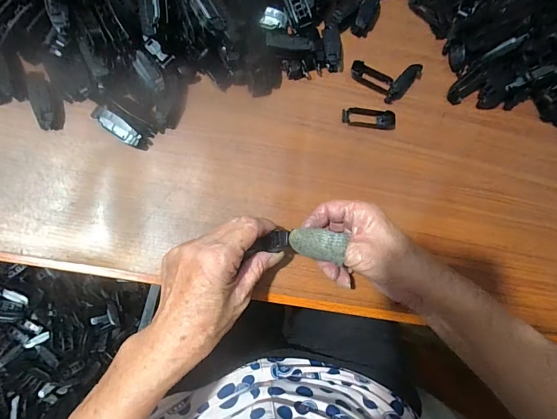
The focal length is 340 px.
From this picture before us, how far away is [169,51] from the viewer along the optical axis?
0.31 metres

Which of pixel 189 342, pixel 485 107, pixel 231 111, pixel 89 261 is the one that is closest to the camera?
pixel 189 342

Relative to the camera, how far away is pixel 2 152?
0.31 metres

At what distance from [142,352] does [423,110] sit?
0.37 meters

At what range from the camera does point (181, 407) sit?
362 mm

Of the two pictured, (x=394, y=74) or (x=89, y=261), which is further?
(x=394, y=74)

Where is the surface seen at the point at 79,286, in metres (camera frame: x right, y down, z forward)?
(-0.399, 0.153, 0.673)

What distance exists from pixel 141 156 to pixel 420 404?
0.82 m

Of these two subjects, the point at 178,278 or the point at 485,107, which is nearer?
the point at 178,278

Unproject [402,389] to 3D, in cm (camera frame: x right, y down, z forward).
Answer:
(29.8, 43.2, 80.8)

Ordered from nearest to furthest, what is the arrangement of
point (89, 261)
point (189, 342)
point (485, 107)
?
point (189, 342)
point (89, 261)
point (485, 107)

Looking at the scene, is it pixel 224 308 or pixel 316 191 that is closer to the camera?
pixel 224 308

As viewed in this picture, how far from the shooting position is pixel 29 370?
66.5 cm

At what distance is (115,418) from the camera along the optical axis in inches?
8.85

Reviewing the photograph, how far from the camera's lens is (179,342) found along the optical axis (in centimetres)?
24.0

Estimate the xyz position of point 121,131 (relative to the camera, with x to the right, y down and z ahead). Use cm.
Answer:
(-14.6, -7.2, 31.1)

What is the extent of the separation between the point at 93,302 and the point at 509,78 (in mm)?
777

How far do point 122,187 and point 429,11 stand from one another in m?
0.40

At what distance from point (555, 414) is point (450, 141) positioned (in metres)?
0.26

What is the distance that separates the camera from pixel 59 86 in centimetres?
31.5

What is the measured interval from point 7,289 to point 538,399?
84.2cm

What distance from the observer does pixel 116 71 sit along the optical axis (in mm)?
312

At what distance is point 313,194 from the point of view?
349 mm
